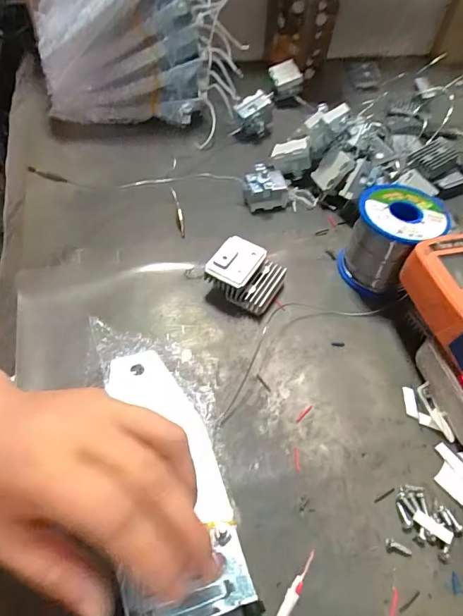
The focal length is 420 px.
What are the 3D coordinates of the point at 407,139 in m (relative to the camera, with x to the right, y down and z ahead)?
(0.197, -0.189, 0.470)

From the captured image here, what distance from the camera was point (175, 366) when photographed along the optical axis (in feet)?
0.884

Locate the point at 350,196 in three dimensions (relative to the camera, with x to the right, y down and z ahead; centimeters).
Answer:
(10.8, -10.2, 38.2)

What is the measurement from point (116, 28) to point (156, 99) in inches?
2.88

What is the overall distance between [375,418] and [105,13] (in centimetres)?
40.4

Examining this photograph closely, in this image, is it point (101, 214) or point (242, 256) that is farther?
point (101, 214)

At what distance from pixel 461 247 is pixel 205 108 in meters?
0.318

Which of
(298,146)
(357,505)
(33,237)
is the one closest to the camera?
(357,505)

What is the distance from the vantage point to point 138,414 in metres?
0.185

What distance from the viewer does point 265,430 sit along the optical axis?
0.269m

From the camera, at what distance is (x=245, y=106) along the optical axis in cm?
44.5

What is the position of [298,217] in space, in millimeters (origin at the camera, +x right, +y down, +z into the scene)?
(63, -85, 394)

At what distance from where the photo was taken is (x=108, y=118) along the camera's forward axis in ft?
1.502

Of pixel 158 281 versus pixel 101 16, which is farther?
pixel 101 16

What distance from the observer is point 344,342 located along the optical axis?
0.312m

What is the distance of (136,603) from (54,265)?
23.9cm

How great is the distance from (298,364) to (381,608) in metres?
0.145

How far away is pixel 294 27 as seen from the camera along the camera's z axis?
47.9 centimetres

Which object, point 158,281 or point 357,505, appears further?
point 158,281

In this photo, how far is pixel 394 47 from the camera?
59.4 cm

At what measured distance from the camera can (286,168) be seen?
41.8 cm

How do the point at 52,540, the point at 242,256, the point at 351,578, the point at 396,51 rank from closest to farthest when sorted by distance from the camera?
the point at 52,540
the point at 351,578
the point at 242,256
the point at 396,51

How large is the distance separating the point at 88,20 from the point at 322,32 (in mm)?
262
